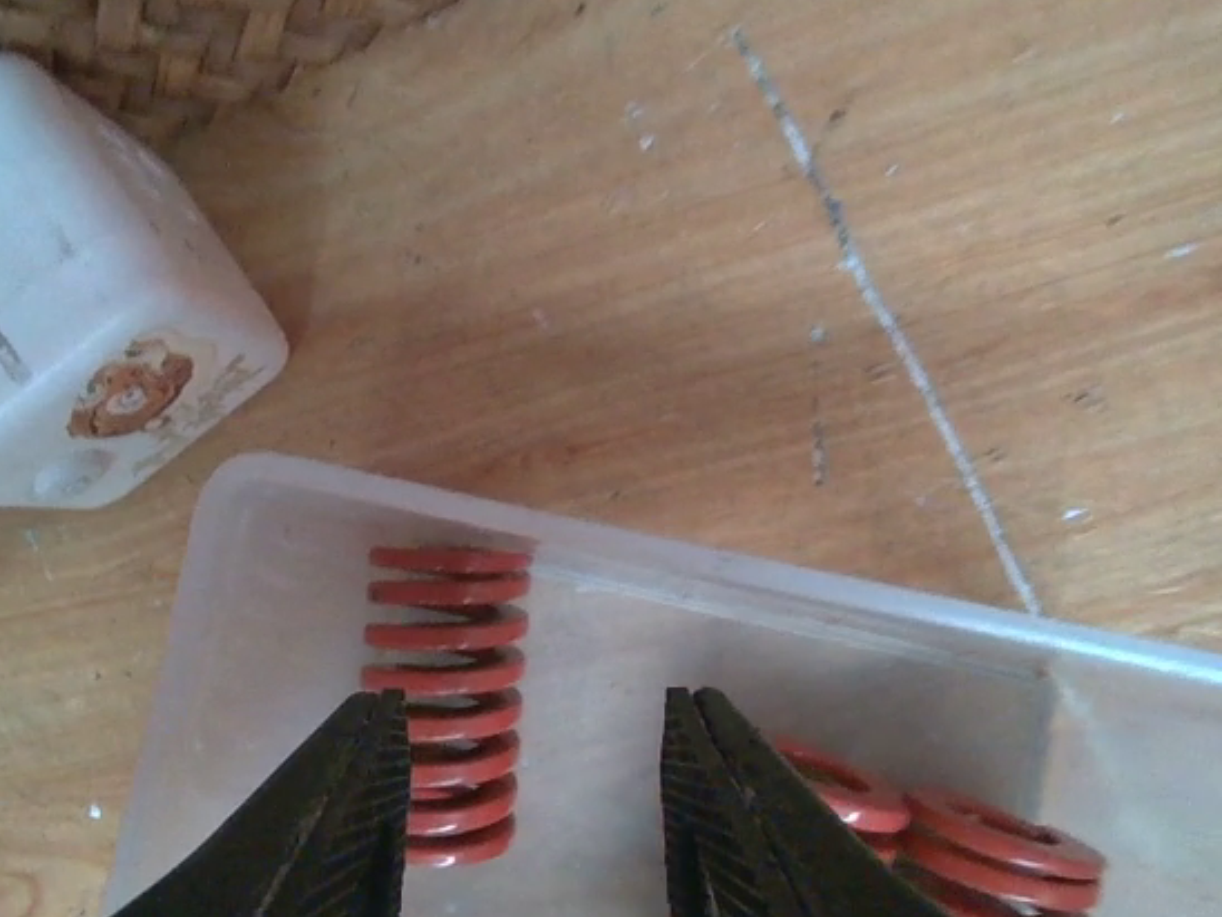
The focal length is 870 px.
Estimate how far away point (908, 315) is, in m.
0.17
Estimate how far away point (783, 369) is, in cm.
17.3
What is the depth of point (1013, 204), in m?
0.17
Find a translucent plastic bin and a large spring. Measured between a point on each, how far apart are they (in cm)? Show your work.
Translucent plastic bin: pixel (1075, 726), depth ~ 15.8 cm
Large spring: pixel (460, 668), depth ~ 14.6 cm
Difference in the image plane ~ 11.3 cm
Depth difference = 15.8 - 14.6 = 1.2 cm
Distance = sqrt(difference in the image plane**2 + depth difference**2) = sqrt(11.3**2 + 1.2**2) = 11.4 cm
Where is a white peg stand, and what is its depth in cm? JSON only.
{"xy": [21, 300], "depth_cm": 13.4}
